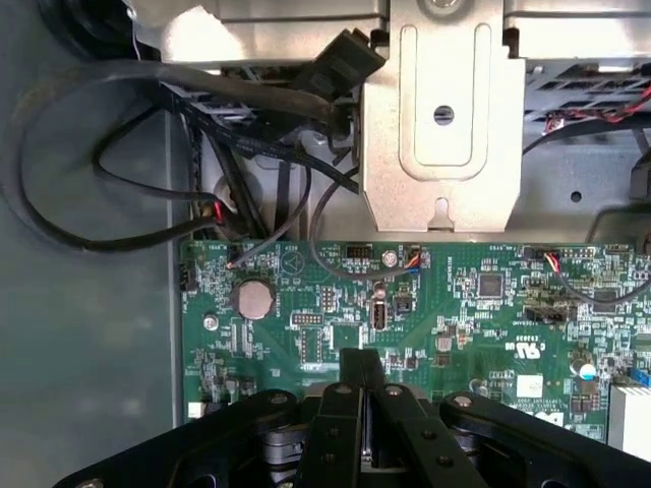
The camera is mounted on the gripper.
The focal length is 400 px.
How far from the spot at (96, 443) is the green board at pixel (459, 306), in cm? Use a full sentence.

Taking depth into account, the green board at pixel (459, 306) and the spot at (96, 443) are 17.0 centimeters apart.

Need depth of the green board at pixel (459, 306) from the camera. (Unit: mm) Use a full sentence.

The green board at pixel (459, 306) has a depth from the camera of 206 millimeters.

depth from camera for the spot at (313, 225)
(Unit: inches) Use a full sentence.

In camera coordinates, the spot at (313, 225) has a depth of 8.3 inches.

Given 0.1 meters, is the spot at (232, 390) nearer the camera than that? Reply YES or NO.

NO

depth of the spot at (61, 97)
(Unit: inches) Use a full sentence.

The distance from the camera to the spot at (61, 97) is 4.0 inches.

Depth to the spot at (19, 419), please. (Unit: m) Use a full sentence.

Measured from the camera, the spot at (19, 419) is 0.112 meters away.

